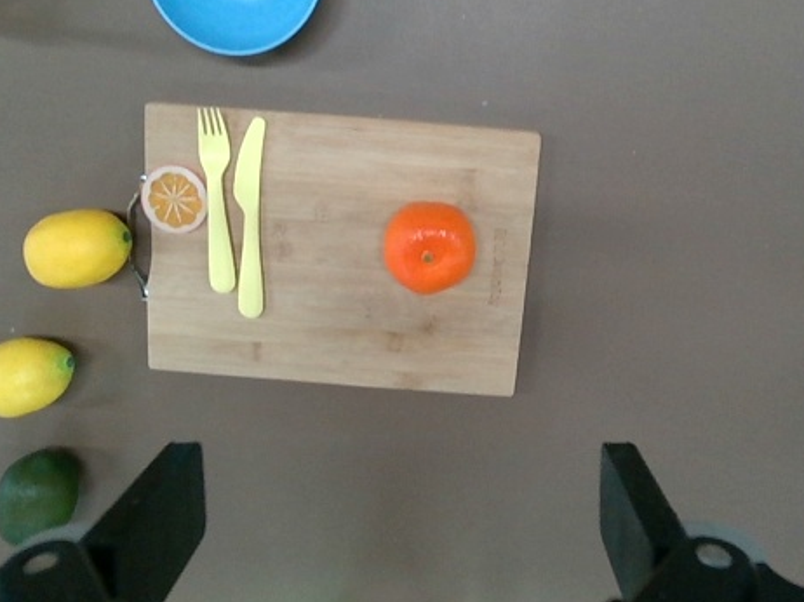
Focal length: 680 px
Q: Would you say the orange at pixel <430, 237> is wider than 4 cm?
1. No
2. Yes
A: 2
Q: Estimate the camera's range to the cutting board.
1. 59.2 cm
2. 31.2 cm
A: 1
